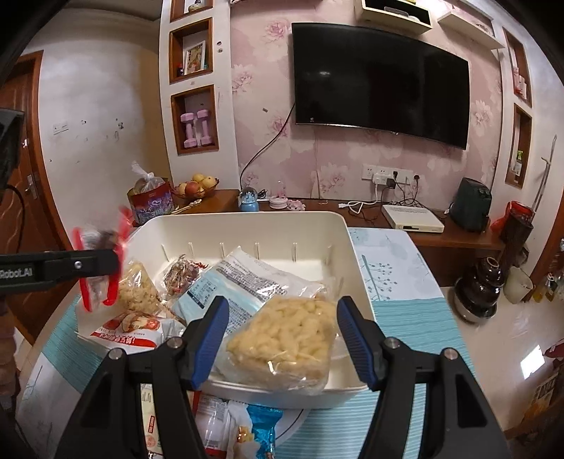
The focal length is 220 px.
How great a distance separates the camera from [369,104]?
0.904 meters

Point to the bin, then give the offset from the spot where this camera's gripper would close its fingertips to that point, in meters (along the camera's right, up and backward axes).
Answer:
(247, 215), offset (-0.054, 0.077, -0.189)

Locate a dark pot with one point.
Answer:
[476,293]

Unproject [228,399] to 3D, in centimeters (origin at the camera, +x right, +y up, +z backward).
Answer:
(-4.8, -13.9, -15.1)

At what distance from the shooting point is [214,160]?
1154 millimetres

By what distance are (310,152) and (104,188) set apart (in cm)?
195.2

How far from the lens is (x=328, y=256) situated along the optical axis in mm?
339

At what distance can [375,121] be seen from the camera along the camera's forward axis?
0.951m

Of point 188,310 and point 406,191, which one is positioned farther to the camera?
point 406,191

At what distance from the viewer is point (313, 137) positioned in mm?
1113

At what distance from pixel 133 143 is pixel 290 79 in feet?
6.372

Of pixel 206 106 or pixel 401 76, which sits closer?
pixel 401 76

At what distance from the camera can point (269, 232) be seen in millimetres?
331

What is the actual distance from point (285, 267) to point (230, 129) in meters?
1.015

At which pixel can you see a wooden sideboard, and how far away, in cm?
[317,204], 124.6 cm

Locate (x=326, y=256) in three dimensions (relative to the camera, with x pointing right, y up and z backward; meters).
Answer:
(0.070, -0.022, -0.342)

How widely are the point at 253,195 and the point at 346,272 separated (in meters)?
0.962

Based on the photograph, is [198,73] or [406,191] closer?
[198,73]

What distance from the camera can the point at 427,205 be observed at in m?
1.213

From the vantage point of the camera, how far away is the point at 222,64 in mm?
824
